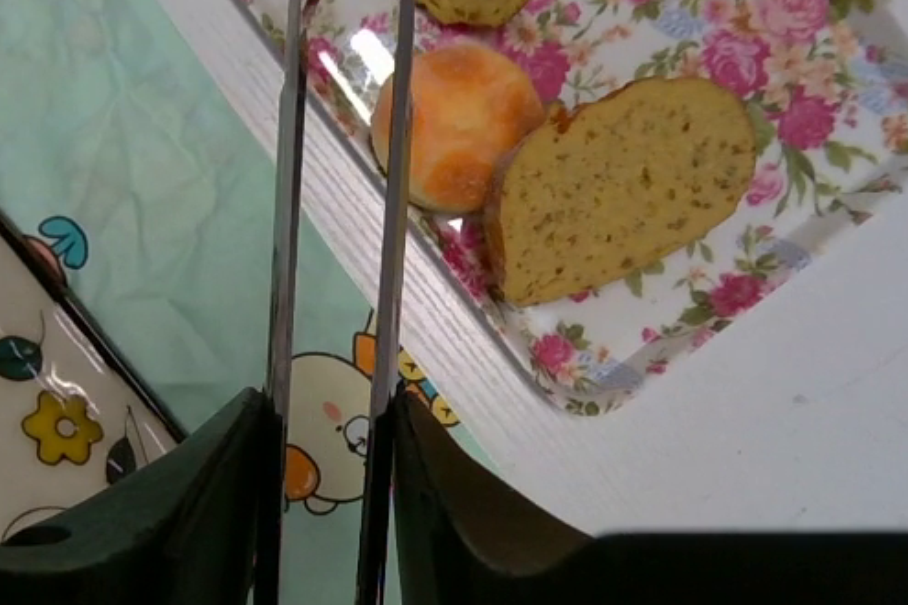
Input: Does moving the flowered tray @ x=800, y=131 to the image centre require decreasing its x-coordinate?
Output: Yes.
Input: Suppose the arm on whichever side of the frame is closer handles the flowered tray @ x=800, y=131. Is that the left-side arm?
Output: No.
